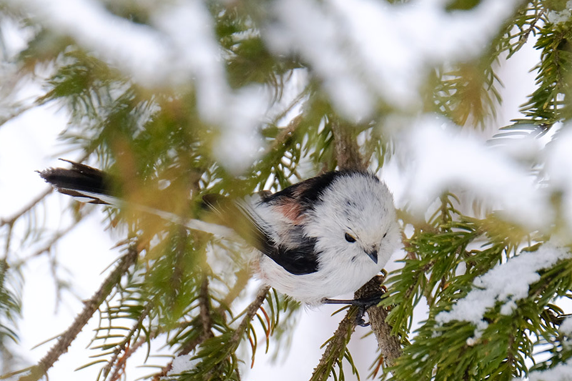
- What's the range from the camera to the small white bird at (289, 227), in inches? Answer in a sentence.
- In this image, the depth of the small white bird at (289, 227) is roughly 10.3 inches.
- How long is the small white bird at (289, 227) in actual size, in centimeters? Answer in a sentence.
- The overall length of the small white bird at (289, 227) works out to 13.0 centimeters.
